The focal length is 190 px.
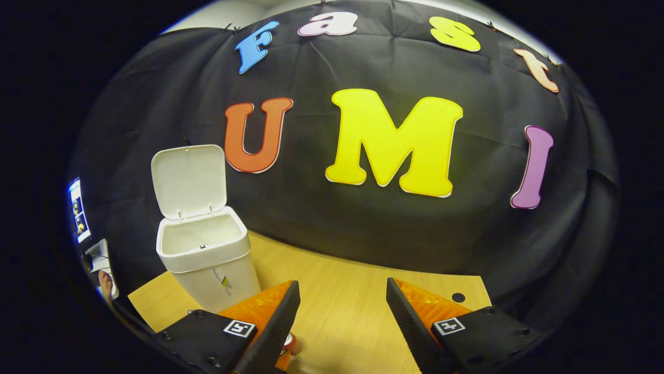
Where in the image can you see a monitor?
(78,210)

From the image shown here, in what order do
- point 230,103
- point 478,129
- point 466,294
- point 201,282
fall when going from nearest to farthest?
point 201,282 → point 478,129 → point 466,294 → point 230,103

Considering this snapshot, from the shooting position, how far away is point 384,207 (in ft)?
1.690

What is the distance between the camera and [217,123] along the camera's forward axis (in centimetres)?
68.6

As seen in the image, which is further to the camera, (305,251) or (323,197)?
(305,251)

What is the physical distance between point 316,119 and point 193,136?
0.674 meters

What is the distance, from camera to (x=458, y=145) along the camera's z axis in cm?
39.8

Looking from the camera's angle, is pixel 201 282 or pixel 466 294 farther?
pixel 466 294

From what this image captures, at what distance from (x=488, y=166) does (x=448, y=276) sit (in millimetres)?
476

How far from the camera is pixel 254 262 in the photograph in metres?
0.596

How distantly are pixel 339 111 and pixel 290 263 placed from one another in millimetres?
606

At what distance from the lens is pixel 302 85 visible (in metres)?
0.538

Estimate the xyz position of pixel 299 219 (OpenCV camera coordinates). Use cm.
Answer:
(-11.6, 13.0, 63.6)

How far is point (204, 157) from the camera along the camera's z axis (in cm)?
38.3

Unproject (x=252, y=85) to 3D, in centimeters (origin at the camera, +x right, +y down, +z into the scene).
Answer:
(-33.6, -48.1, 60.4)

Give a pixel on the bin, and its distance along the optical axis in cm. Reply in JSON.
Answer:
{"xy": [206, 265], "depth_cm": 25.6}

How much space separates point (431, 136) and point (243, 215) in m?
0.784

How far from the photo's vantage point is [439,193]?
0.445 metres

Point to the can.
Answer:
[289,343]

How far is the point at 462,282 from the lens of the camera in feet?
1.520
